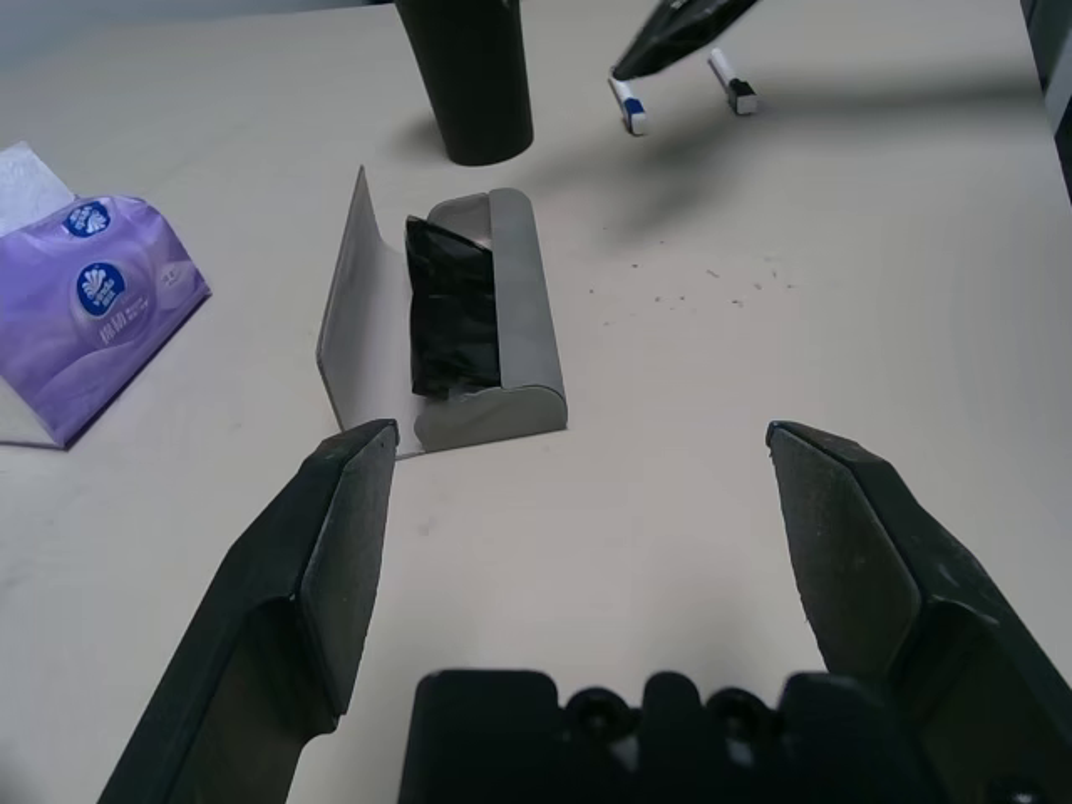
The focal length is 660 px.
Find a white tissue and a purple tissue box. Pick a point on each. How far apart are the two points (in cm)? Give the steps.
White tissue: at (30, 191), depth: about 31.0 cm
Purple tissue box: at (97, 277), depth: about 29.4 cm
Gap across the image: about 6.2 cm
Depth gap = 31.0 - 29.4 = 1.6 cm
Total distance = sqrt(gap across the image^2 + depth gap^2) = sqrt(6.2^2 + 1.6^2) = 6.4 cm
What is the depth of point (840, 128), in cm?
37.2
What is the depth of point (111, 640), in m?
0.214
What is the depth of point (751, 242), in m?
0.309
